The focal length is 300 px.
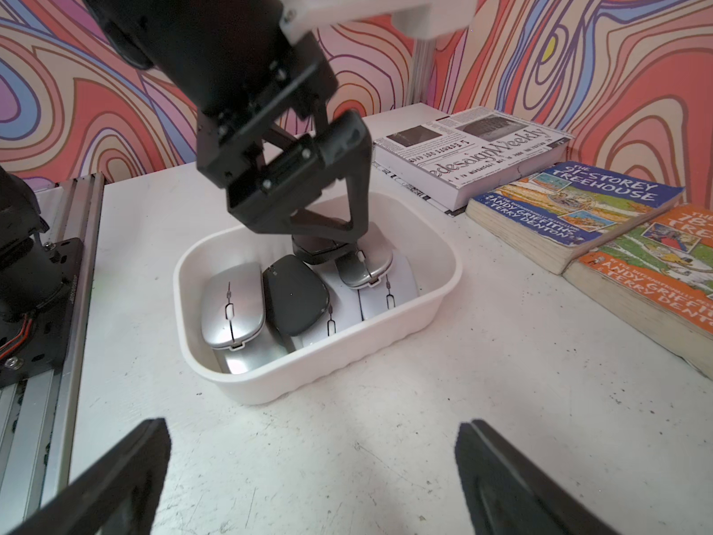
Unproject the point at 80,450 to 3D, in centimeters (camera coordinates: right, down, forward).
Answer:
(-21.8, 13.5, 21.0)

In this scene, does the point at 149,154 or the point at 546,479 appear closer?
the point at 546,479

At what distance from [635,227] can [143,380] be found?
0.54 metres

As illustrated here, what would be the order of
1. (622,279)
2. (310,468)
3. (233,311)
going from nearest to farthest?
(310,468), (233,311), (622,279)

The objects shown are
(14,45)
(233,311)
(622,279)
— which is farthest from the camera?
(14,45)

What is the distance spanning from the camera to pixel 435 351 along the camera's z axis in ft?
0.94

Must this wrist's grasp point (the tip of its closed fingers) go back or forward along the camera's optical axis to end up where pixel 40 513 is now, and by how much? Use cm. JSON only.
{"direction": "back", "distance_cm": 3.8}

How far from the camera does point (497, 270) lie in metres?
0.37

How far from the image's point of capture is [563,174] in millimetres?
465

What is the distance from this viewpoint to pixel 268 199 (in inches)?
5.82

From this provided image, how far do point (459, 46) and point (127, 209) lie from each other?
720mm

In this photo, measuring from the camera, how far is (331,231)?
197 mm

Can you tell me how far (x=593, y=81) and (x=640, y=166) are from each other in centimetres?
13.9

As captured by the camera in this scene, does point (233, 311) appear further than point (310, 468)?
Yes

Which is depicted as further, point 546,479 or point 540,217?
point 540,217

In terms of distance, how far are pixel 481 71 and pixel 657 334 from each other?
0.55 metres

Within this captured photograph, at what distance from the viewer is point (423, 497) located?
211 millimetres

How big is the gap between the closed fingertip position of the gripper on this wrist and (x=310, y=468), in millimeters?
151

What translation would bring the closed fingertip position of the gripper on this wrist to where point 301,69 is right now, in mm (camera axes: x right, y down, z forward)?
(-12, -130, 32)

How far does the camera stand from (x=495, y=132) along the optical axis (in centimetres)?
53.0

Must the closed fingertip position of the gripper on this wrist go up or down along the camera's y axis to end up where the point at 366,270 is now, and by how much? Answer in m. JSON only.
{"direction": "up", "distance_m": 0.048}

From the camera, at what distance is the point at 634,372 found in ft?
0.94

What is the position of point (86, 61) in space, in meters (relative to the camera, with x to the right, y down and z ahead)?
(-0.445, -0.317, 0.436)

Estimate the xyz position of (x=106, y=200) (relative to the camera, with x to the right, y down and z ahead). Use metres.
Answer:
(-0.422, -0.105, 0.453)

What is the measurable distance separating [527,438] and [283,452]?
0.18m

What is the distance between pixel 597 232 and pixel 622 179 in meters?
0.15

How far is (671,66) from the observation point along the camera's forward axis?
443 millimetres
